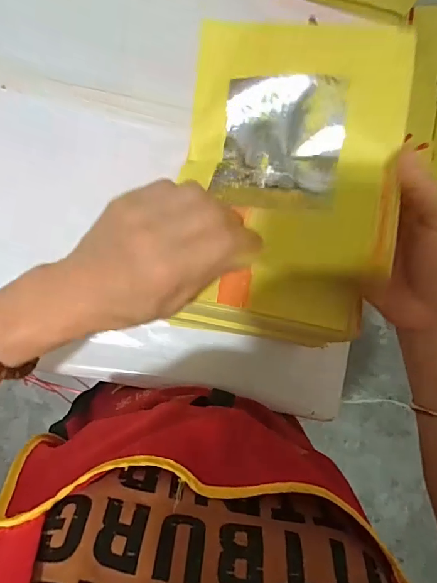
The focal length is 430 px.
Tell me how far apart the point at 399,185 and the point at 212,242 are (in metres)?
0.130

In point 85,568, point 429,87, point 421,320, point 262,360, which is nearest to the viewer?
point 85,568

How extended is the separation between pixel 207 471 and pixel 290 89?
0.857 ft

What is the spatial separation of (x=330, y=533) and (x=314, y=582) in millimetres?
31

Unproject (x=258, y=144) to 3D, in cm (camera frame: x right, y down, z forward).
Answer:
(3.0, -10.9, 32.3)

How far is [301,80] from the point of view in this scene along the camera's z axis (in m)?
0.307

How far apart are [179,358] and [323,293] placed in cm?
22.9

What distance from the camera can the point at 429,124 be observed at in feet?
3.476

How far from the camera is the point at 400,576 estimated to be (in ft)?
0.671

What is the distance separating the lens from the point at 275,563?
0.194 m

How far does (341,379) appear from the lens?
0.498 m

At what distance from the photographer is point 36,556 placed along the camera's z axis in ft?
0.595

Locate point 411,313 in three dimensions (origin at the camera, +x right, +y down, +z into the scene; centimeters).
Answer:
(12.5, 1.4, 28.1)

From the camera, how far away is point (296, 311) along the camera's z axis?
328 millimetres

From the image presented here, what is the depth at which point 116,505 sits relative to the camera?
20.7 centimetres

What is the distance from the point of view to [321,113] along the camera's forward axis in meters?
0.303

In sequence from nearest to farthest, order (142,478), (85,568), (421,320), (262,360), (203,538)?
(85,568)
(203,538)
(142,478)
(421,320)
(262,360)

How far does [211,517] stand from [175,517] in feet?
0.059

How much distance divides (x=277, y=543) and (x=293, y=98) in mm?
281

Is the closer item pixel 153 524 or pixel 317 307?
pixel 153 524

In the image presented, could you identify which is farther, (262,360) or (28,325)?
(262,360)

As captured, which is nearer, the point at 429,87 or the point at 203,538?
the point at 203,538

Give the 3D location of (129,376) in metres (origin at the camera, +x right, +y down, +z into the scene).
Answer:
(-0.100, 0.095, 0.484)
